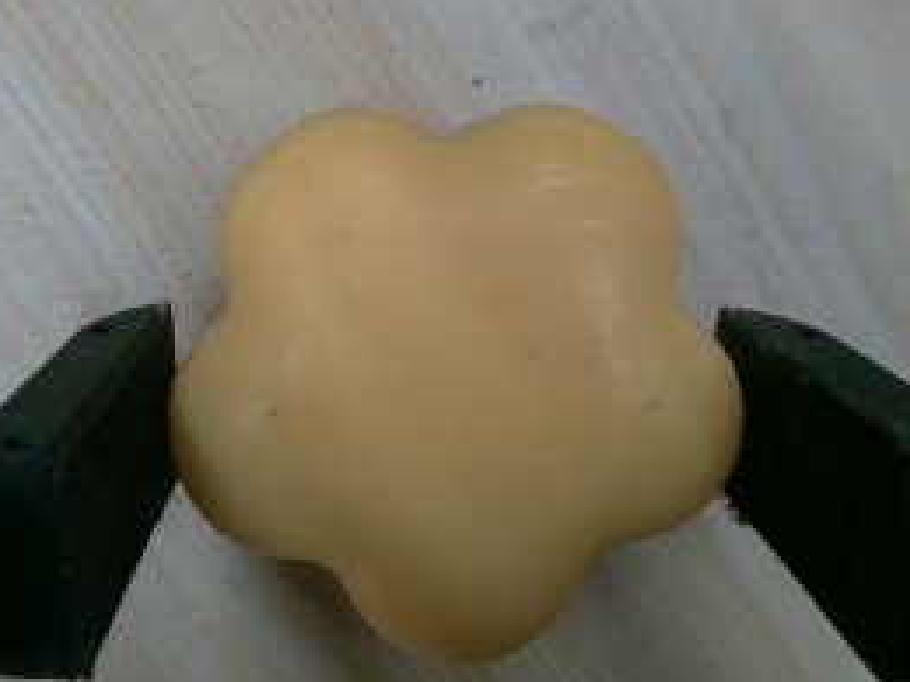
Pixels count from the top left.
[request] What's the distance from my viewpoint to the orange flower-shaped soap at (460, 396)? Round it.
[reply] 7 centimetres
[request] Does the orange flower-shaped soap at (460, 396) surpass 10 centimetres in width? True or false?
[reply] false
